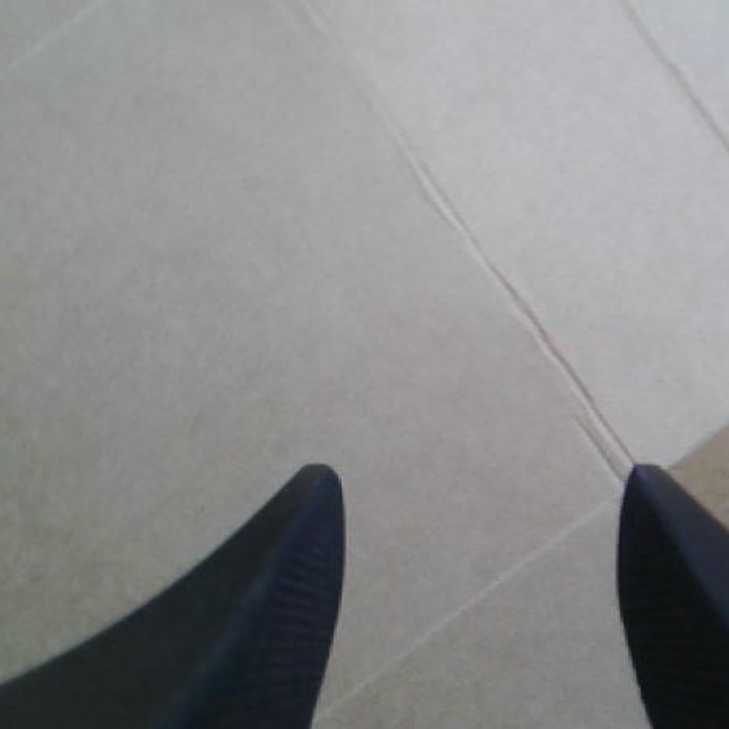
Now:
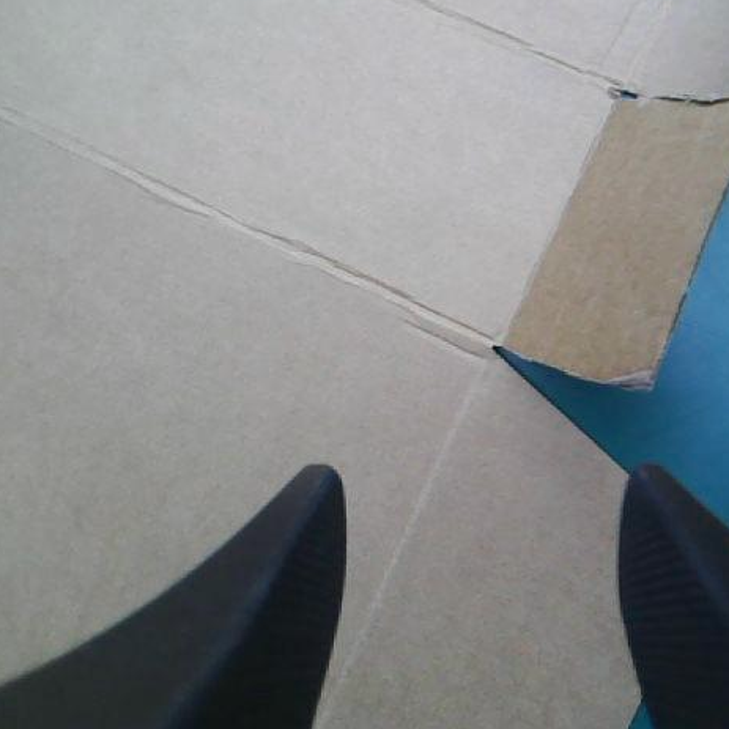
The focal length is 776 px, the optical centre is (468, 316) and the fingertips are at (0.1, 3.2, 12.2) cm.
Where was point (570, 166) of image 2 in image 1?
out of view
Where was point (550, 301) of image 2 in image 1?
[722, 480]
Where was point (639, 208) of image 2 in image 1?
out of view
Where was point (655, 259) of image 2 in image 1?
out of view
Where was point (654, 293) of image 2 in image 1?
out of view
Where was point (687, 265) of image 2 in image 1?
out of view
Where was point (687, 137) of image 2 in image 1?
out of view
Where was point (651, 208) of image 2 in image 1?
out of view
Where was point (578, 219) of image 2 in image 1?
out of view
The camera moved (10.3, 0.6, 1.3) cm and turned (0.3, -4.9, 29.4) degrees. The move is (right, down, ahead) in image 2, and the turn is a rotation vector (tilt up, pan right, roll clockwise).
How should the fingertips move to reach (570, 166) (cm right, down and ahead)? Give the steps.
Match in image 1: out of view, so can't triangulate
Depth ≈ 27.5 cm
Right of the camera = (x − centre x) × depth / focal length = (570 − 468) × 27.5 / 776 = 3.6 cm
Down from the camera = (y − centre y) × depth / focal length = (166 − 316) × 27.5 / 776 = -5.3 cm
From the fingertips = (right, down, depth) − fingertips = (3.6, -5.3, 27.5) − (0.1, 3.2, 12.2) = (3.5, -8.5, 15.3) cm
Between the fingers? no
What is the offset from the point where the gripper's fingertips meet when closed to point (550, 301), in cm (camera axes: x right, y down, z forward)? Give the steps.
Match in image 1: (722, 480)
Lens distortion: small
With the camera's turn undone = (722, 480) rotated by (-0.3, 4.9, -29.4) degrees = (847, 322)
Parallax in x = 847 − 550 = 297 px
Pixels from centre = 847 − 468 = 379 px
Depth = (focal length × move right − pixels from centre × move ahead) / parallax = (776 × 10.3 − 379 × 1.3) / 297 = (7992.8 − 492.7) / 297 = 7500.1 / 297 = 25.3 cm
Right of the camera = (x − centre x) × depth / focal length = (550 − 468) × 25.3 / 776 = 2.7 cm
Down from the camera = (y − centre y) × depth / focal length = (301 − 316) × 25.3 / 776 = -0.5 cm
From the fingertips = (right, down, depth) − fingertips = (2.7, -0.5, 25.3) − (0.1, 3.2, 12.2) = (2.6, -3.7, 13.1) cm
Between the fingers? no
